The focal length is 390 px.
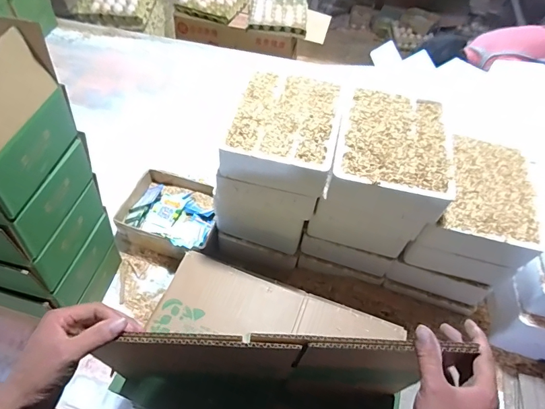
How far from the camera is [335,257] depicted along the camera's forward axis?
0.811m

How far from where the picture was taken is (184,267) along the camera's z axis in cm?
74.1

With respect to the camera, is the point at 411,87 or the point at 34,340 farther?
the point at 411,87

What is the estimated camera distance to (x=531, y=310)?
71.3 centimetres

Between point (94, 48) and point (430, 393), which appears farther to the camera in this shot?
point (94, 48)

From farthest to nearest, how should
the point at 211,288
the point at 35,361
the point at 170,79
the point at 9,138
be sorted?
the point at 170,79
the point at 211,288
the point at 9,138
the point at 35,361

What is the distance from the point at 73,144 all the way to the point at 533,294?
0.819 m

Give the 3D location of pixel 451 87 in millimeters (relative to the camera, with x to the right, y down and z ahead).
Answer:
(481, -316, 1087)

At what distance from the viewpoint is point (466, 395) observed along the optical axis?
0.384 m

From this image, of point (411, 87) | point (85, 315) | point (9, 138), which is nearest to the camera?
point (85, 315)

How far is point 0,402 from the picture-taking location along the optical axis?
1.095 feet

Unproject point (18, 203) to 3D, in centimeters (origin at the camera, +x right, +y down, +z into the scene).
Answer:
(-33.8, -0.2, 49.7)

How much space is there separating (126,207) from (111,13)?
1016 mm

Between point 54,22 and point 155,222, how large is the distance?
106.6cm

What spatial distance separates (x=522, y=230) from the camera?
0.664 meters

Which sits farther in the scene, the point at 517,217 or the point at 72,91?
the point at 72,91

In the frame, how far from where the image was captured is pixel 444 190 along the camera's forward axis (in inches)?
23.86

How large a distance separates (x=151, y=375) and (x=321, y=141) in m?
0.468

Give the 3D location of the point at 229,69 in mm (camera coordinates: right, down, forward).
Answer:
(-149, -460, 1318)

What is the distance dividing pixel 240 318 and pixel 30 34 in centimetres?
54.3

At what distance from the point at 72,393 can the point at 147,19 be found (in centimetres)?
138.5

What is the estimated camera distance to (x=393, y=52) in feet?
3.914

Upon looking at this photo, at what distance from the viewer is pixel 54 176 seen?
56.8cm
